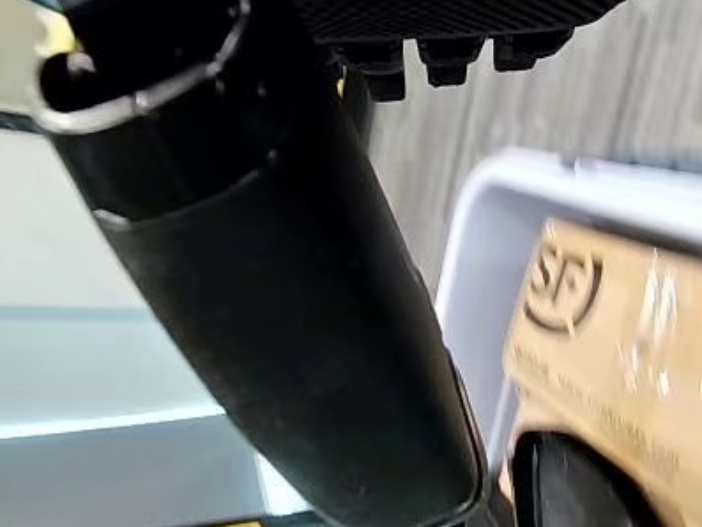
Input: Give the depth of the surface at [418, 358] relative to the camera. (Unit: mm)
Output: 83 millimeters.
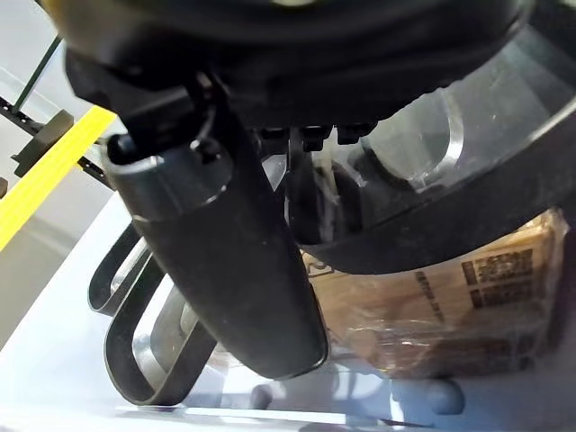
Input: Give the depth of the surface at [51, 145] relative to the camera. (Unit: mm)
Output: 689 millimeters.
